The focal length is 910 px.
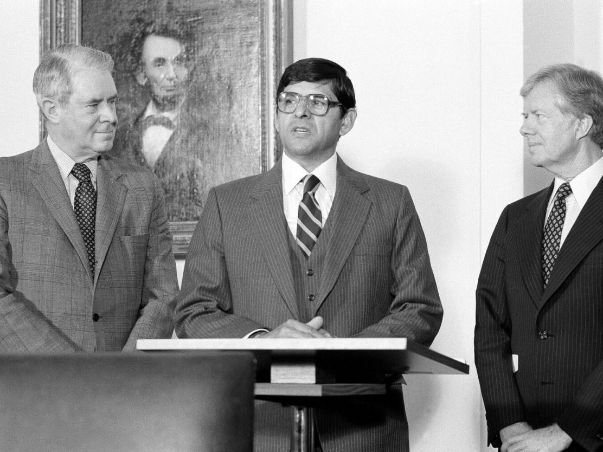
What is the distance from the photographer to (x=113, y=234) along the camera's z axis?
312 centimetres

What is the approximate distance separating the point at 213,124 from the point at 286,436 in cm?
193

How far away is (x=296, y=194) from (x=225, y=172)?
130cm

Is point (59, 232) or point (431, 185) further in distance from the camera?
point (431, 185)

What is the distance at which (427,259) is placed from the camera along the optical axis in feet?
8.96

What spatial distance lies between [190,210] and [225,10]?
0.92 meters

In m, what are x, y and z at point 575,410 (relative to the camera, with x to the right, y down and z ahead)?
(0.79, 0.53, 2.62)

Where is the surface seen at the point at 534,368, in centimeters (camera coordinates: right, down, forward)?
(71, 44, 279)

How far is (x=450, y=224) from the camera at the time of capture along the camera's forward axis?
152 inches

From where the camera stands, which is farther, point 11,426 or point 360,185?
point 360,185

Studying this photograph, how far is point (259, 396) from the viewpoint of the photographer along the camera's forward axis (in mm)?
1953

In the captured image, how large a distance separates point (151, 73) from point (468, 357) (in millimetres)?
1906

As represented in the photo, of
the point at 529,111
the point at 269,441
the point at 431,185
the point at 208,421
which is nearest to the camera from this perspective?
the point at 208,421

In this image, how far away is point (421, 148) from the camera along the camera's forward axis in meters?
3.90

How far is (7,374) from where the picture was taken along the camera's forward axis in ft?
4.34

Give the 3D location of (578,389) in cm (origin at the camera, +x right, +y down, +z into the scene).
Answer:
(82, 48, 270)

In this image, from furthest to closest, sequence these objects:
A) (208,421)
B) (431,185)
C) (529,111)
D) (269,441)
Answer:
(431,185) > (529,111) > (269,441) > (208,421)

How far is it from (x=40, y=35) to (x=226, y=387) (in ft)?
11.3

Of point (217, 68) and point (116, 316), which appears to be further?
point (217, 68)

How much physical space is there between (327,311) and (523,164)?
4.99 ft

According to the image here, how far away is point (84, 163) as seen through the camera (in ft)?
10.6

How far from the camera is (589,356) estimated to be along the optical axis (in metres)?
2.71

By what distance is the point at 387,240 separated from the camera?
2.71 metres
